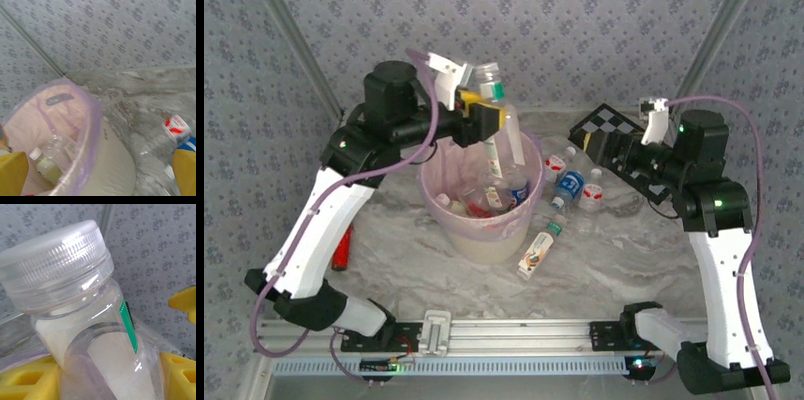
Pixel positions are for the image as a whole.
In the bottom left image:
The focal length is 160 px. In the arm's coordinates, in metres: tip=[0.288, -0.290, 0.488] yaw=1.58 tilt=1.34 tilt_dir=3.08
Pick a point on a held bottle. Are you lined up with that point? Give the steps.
Held bottle: pixel (83, 326)
Where the gripper would land, going straight down: (111, 362)
Offset right in the picture ≈ -0.021 m
Offset up in the picture ≈ -0.003 m
Picture right, in the arm's axes = (cos(yaw), sin(yaw)) = (cos(1.58), sin(1.58)) = (-0.009, 1.000)
Picture up, in the arm's axes = (-sin(yaw), cos(yaw)) = (-1.000, -0.009)
Move = offset right * picture right + offset up * picture up = -0.021 * (-0.009, 1.000) + (-0.003) * (-1.000, -0.009) = (0.003, -0.021) m
New position = tip + move = (0.288, -0.290) + (0.003, -0.021) = (0.291, -0.311) m
Length of the move = sqrt(0.003^2 + (-0.021)^2) = 0.021 m
Lined up (within 0.02 m)? 0.021 >= 0.02, so no
